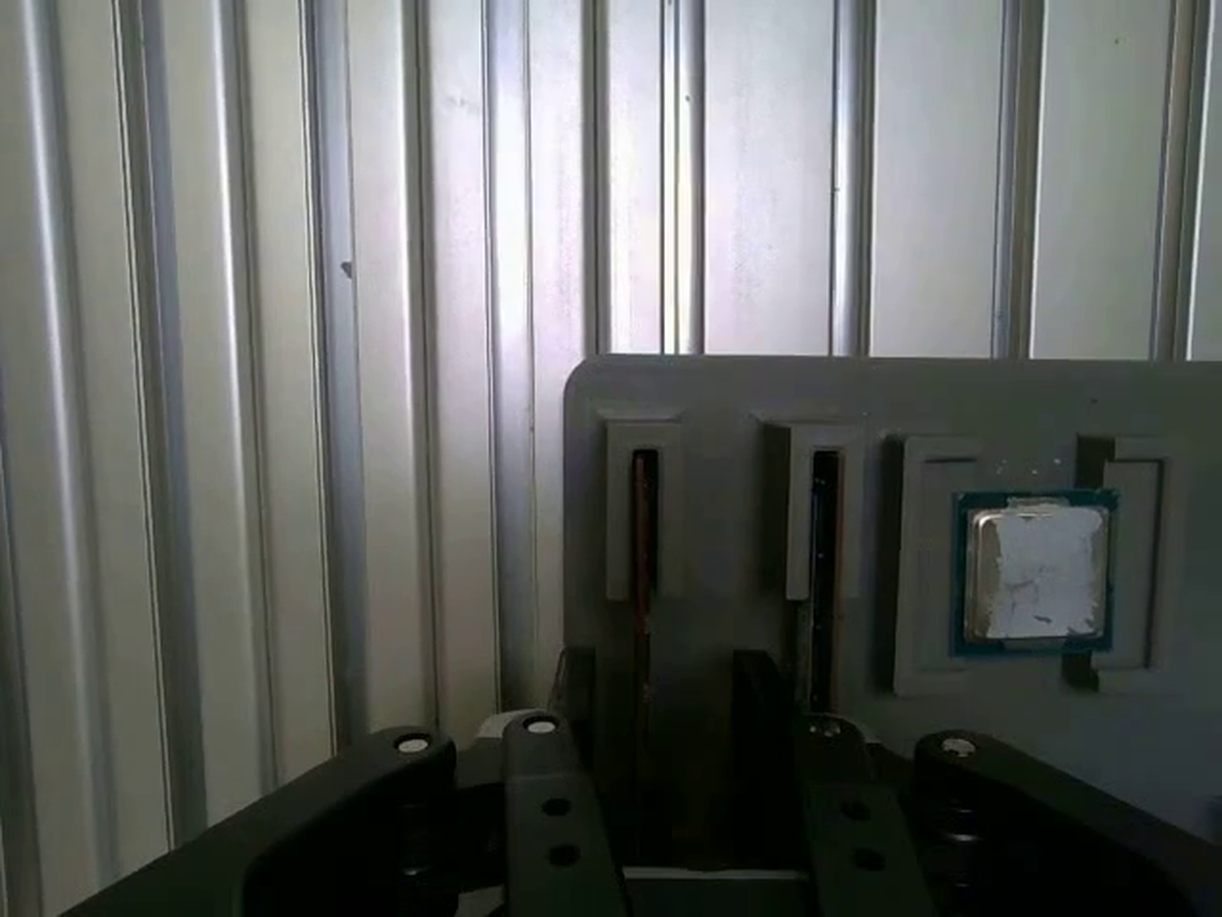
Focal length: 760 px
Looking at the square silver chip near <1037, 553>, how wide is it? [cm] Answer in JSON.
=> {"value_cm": 3.2}
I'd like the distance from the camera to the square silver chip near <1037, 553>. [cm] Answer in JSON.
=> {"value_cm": 16.2}
